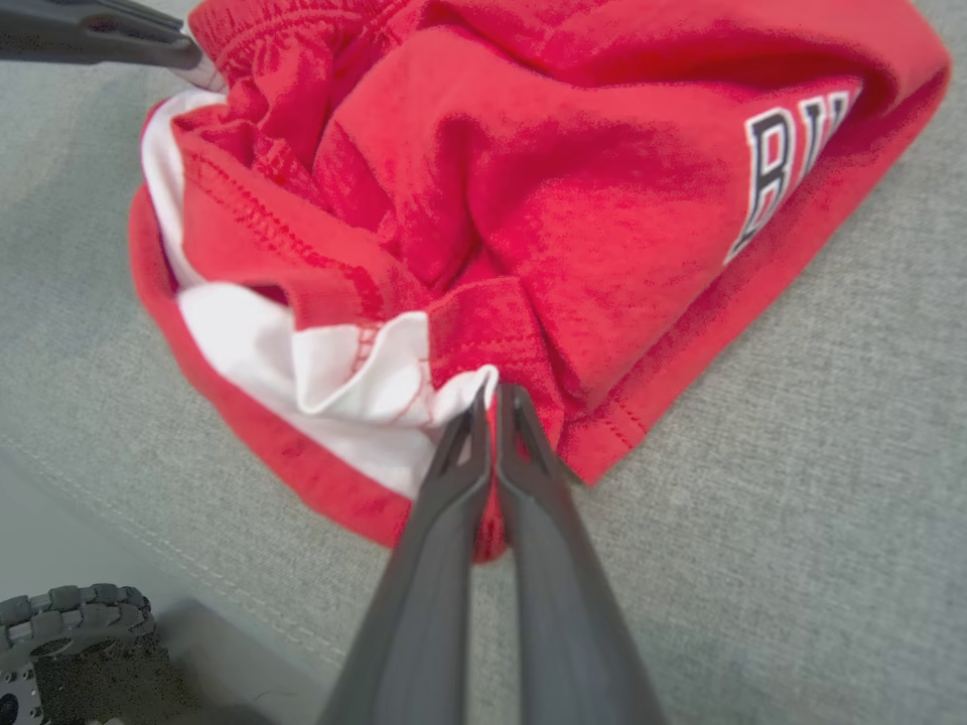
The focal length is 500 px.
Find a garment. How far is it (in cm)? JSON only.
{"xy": [534, 182], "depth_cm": 9.8}
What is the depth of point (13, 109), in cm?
30.4
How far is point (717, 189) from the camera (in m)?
0.089
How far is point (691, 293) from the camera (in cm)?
9.7
